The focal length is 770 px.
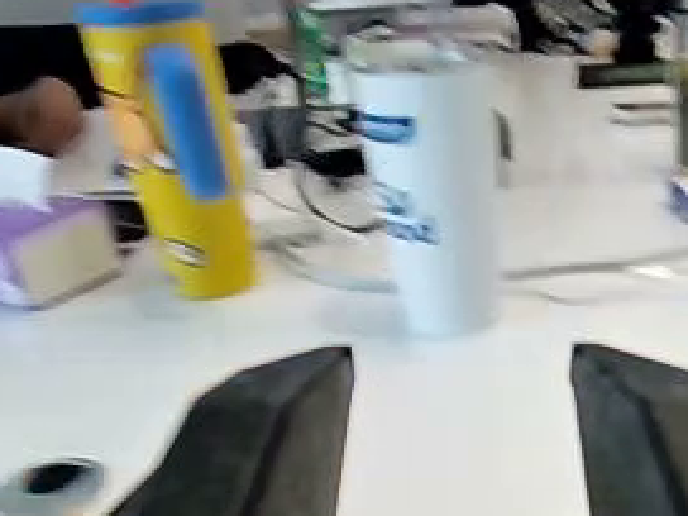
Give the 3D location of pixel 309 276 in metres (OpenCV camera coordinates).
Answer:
(-0.026, 0.016, 0.622)

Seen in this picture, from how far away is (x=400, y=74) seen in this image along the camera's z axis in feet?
1.47

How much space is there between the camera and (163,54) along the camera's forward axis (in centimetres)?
54.3

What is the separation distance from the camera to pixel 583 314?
498 millimetres

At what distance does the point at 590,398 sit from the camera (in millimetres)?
85

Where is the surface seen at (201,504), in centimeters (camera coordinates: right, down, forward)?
(-1.2, 2.0, 6.2)

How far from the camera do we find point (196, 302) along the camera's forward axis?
0.60 metres

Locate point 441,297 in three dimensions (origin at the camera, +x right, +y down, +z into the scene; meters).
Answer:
(0.063, 0.025, 0.489)

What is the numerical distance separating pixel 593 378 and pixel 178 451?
4.5cm

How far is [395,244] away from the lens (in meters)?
0.49

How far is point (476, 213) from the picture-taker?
1.532 ft

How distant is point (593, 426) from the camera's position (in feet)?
0.27

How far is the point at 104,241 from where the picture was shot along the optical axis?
675 millimetres
